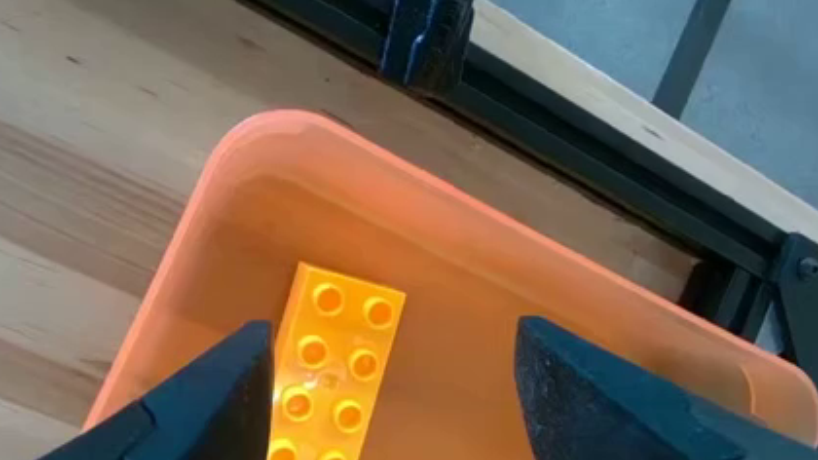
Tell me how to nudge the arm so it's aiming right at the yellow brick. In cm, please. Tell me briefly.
You'd go 1cm left and 5cm down.
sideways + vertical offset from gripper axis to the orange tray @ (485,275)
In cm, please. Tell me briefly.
Move the gripper 4cm right and 4cm down.
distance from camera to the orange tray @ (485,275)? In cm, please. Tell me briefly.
22cm from the camera.
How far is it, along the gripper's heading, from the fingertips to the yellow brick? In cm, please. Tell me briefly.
I'd say 7cm.
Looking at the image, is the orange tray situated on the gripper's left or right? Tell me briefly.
The answer is right.
